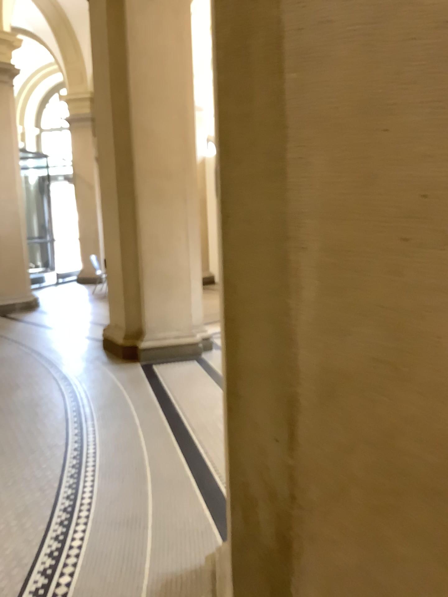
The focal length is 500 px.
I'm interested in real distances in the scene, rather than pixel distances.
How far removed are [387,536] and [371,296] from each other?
1.56 feet

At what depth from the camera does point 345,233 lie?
3.00 ft

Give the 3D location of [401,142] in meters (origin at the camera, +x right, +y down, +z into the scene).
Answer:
(0.31, -0.27, 0.87)

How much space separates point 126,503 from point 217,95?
222 centimetres

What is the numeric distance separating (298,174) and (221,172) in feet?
1.14

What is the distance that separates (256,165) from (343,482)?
0.69m

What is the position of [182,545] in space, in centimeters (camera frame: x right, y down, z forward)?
(-20, 114, 231)

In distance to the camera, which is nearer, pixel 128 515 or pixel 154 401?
pixel 128 515

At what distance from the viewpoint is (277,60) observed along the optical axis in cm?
108

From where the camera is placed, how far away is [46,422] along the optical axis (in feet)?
12.4

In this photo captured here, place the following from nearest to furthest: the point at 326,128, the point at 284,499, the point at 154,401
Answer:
the point at 326,128 < the point at 284,499 < the point at 154,401

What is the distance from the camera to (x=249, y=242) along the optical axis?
116 centimetres

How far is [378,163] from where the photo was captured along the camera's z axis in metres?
0.88

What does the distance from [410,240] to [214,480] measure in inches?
91.2

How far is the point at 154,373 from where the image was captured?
4914mm

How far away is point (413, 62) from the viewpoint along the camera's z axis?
33.5 inches

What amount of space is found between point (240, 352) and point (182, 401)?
3.07m

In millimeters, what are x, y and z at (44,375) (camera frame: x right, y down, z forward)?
(-1741, 759, 4859)

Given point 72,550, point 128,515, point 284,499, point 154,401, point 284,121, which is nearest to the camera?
point 284,121

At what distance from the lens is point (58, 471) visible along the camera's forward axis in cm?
305

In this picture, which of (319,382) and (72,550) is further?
(72,550)

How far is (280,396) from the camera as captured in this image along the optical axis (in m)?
1.20

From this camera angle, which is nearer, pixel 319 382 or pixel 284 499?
pixel 319 382
